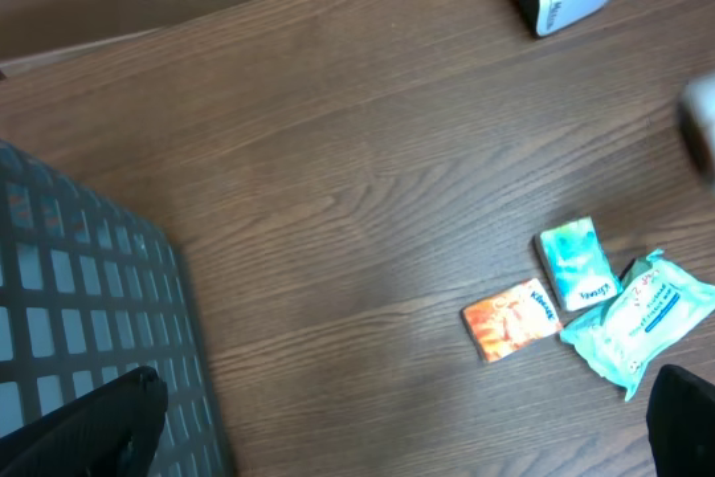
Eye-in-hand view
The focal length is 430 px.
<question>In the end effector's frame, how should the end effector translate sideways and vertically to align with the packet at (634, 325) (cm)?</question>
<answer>20.7 to the right; 15.5 down</answer>
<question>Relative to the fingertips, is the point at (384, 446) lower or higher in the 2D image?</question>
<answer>lower</answer>
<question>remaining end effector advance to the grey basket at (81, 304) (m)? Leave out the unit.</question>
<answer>0.141</answer>
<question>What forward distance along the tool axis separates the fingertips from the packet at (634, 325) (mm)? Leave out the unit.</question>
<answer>227</answer>
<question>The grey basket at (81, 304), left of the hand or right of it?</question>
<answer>left</answer>
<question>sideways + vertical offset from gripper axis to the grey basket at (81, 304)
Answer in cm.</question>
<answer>18.6 to the left; 7.5 down</answer>
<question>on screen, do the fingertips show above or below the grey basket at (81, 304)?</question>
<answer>below</answer>
